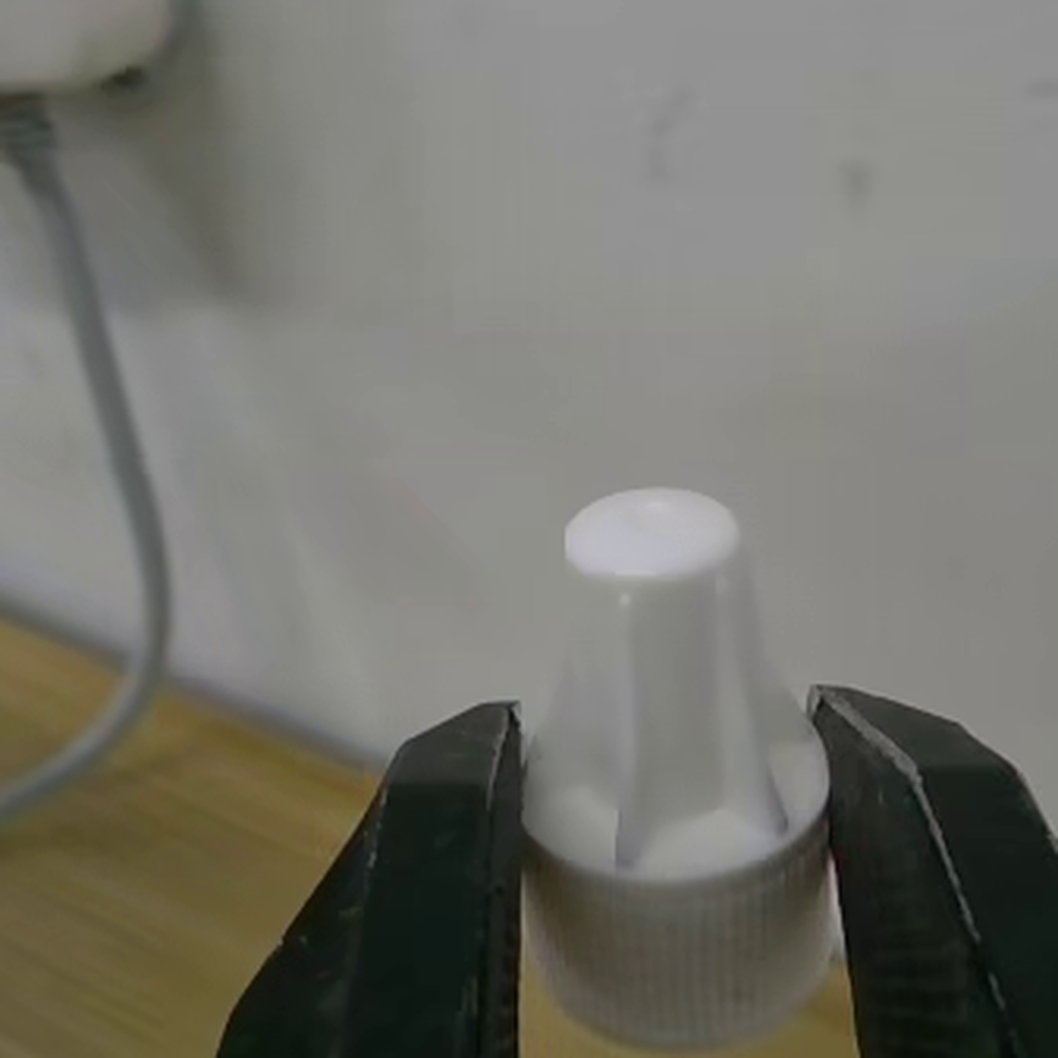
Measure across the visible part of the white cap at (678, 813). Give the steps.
Actual size: about 4.3 cm
Endpoints: (678, 491), (678, 1047)
Apparent size = 1047 - 491 = 556 px
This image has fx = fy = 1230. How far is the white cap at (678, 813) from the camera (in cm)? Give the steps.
Depth = focal length * actual size / apparent size = 1230 * 4.3 / 556 = 9.5 cm
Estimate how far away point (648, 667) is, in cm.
8.5
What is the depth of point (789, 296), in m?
0.192
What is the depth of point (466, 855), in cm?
7.4
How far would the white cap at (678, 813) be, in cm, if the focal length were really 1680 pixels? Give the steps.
Depth = focal length * actual size / apparent size = 1680 * 4.3 / 556 = 13.0 cm
